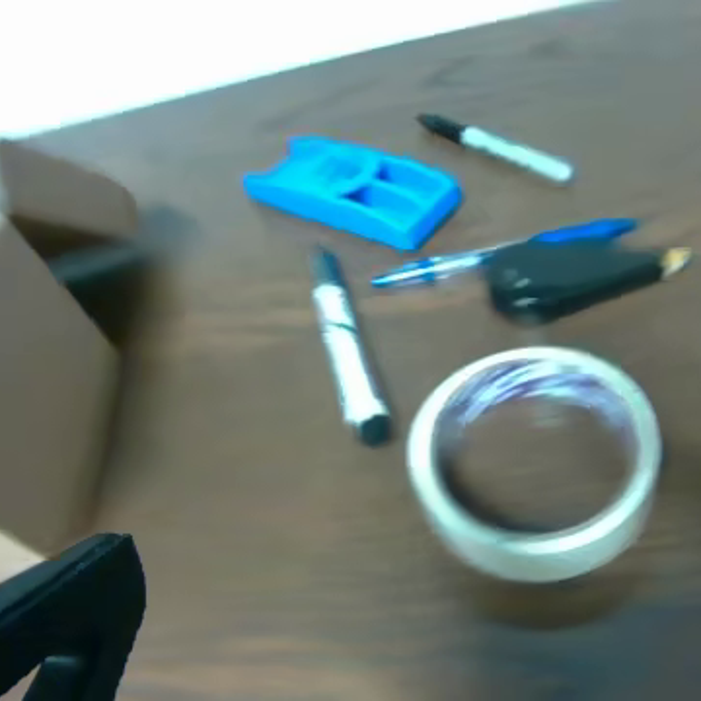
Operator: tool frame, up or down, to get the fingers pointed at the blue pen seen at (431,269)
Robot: Down.
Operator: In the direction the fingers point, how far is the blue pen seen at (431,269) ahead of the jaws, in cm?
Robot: 25.4cm.
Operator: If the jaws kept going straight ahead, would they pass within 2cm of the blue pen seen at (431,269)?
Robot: No.
